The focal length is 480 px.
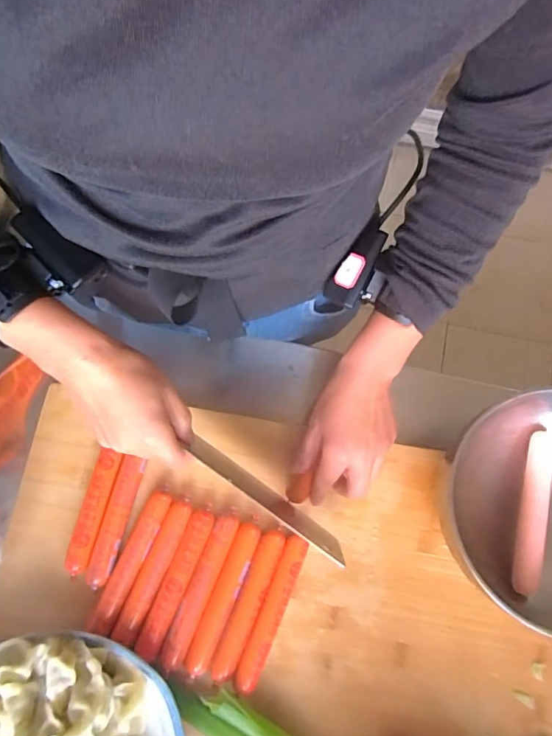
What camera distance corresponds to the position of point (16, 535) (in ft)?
1.467

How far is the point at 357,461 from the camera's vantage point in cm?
41.2

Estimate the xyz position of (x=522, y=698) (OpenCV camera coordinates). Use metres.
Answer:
(0.220, 0.294, 0.427)

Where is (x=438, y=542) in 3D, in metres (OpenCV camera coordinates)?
(0.155, 0.167, 0.460)

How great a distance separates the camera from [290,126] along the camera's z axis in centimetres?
22.6

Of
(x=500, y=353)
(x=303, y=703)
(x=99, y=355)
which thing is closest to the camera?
(x=99, y=355)

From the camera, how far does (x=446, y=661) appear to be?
43.5 centimetres

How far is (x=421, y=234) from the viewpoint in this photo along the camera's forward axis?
0.378 m

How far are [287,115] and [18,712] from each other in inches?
17.81

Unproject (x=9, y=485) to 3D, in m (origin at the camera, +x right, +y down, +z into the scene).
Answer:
(-0.275, 0.121, 0.484)

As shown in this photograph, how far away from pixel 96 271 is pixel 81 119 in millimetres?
140

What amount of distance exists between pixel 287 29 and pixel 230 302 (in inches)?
8.58

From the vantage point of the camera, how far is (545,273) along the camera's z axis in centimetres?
150.7

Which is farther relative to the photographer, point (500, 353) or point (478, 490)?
point (500, 353)

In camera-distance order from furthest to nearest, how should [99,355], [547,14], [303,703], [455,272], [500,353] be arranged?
[500,353], [303,703], [455,272], [99,355], [547,14]

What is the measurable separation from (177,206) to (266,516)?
287 millimetres

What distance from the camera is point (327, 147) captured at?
0.235 metres

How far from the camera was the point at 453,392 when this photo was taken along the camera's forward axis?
572mm

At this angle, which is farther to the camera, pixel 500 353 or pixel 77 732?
pixel 500 353

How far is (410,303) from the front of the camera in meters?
0.380

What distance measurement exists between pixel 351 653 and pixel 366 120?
1.398ft

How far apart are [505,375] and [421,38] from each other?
141.8cm

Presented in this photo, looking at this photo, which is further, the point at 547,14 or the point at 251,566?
the point at 251,566
